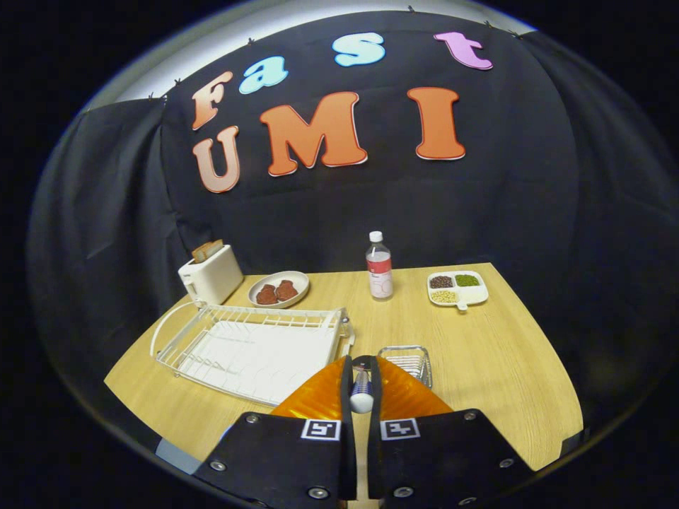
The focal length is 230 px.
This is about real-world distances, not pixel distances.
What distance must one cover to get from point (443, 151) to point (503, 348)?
0.611m

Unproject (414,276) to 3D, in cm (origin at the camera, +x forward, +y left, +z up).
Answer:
(66.7, -22.5, -7.4)

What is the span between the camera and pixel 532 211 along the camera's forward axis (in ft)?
1.820

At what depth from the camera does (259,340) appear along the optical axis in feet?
1.517

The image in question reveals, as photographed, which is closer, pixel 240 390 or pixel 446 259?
pixel 240 390

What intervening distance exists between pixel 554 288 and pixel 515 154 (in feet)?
2.006

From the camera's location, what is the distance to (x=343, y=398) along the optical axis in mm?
86

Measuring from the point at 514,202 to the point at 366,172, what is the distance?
0.489 meters

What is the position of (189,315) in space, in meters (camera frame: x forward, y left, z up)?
(0.601, 0.484, -0.213)

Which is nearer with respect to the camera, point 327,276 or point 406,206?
point 406,206

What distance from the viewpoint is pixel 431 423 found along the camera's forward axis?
55 millimetres

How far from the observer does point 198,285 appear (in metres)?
0.586

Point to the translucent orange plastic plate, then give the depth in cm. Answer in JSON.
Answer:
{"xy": [402, 395], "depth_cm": 8.6}

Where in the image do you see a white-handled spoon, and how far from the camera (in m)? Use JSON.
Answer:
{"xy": [362, 401], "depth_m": 0.088}

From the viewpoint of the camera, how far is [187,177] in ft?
2.737

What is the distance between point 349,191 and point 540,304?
35.66 inches

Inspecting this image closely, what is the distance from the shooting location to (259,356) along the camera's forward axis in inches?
16.31

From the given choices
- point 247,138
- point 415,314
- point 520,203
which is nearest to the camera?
point 415,314

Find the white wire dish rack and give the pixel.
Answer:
(251, 347)

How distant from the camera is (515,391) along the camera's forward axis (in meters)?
0.224
